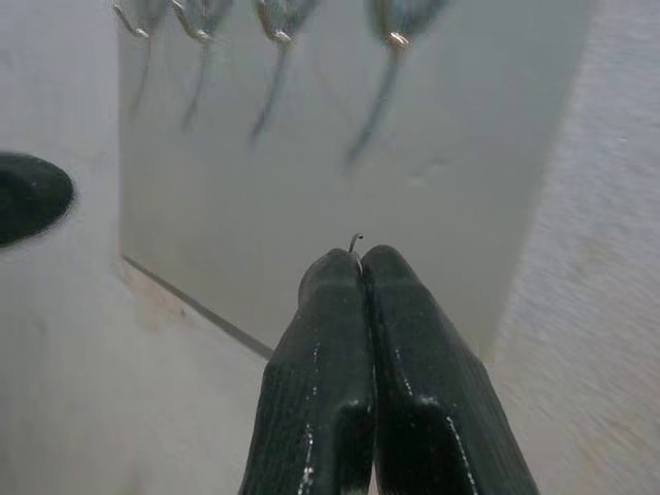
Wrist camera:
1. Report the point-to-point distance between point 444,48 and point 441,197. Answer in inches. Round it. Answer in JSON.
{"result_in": 2}
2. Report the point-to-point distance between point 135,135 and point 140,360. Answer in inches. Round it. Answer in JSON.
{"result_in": 7}
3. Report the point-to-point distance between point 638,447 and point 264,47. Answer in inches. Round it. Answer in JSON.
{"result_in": 8}
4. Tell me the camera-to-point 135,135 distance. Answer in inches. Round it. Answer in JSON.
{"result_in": 12}
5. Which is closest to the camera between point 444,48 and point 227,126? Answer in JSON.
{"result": "point 444,48"}
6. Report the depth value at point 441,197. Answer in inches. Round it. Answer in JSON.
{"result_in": 6}
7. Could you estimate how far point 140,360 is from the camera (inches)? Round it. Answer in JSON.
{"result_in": 14}
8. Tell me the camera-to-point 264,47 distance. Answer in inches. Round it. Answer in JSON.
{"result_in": 8}
